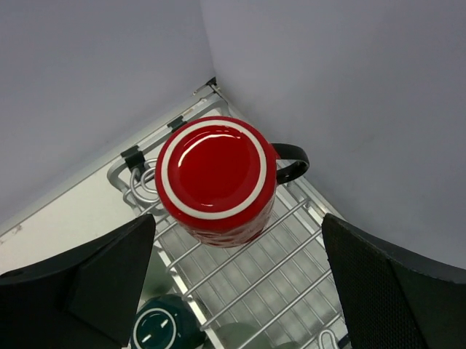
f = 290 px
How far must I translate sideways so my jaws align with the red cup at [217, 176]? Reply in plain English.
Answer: To line the gripper up with the red cup at [217, 176], it needs to move 1.3 centimetres to the left.
